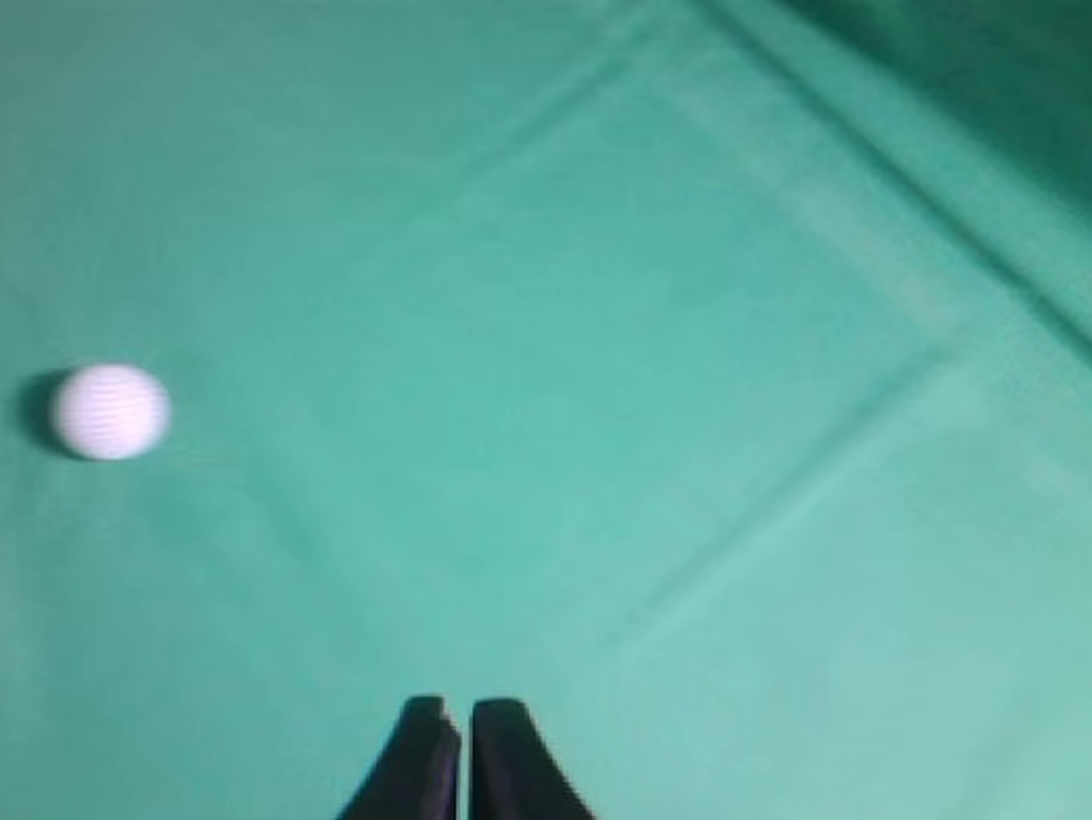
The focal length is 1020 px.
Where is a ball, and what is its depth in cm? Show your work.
Position in the image: (111, 408)
Edge pixels: (111, 365), (111, 459)
Size in the image = 459 - 365 = 94 px
Physical size ~ 4.1 cm
Depth = focal length * physical size / size in the image = 1020 * 4.1 / 94 = 44.5 cm
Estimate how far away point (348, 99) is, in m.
0.55
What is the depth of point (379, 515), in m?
0.46
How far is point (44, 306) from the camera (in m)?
0.49
